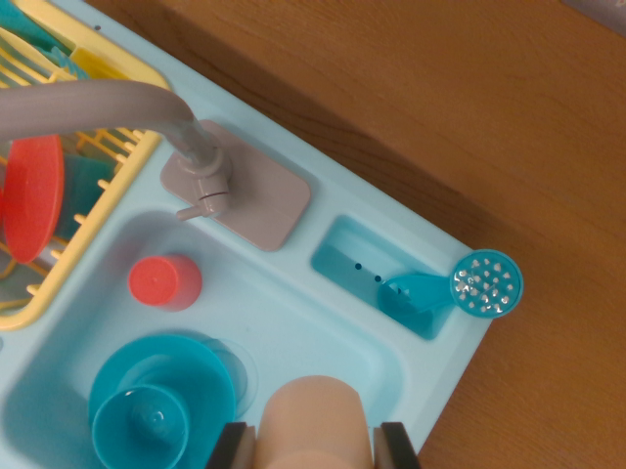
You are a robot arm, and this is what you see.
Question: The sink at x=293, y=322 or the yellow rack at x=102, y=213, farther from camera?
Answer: The sink.

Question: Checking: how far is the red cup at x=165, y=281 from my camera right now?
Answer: Approximately 37.2 cm.

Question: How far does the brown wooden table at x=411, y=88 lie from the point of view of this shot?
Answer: Approximately 48.2 cm.

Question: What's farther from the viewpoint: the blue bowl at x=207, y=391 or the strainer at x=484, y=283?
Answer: The blue bowl.

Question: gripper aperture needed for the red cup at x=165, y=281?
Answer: Approximately 3.4 cm.

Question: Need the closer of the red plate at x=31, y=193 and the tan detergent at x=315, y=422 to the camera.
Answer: The tan detergent.

